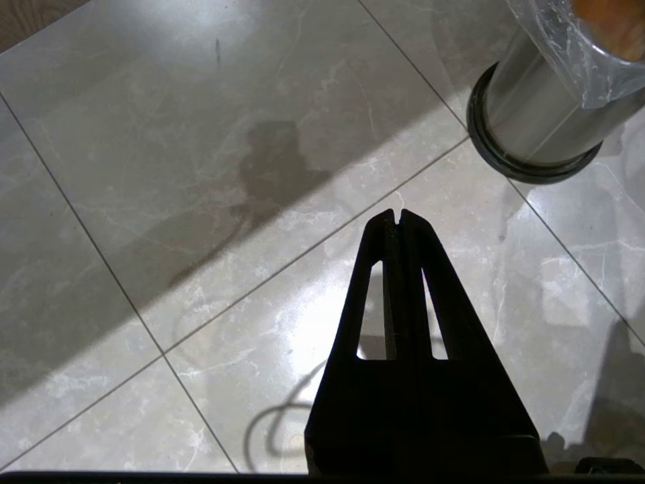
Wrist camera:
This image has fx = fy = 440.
So is the point at [505, 118] further from the camera than 92 cm, would you say? True or false?
false
depth from camera for the point at [119, 415]
Give it in centimetres. Roughly is fine. Just the number.
66
How far from the camera would you say the point at [431, 177] is (centimetres)? Roughly is fine. Just the number.
70
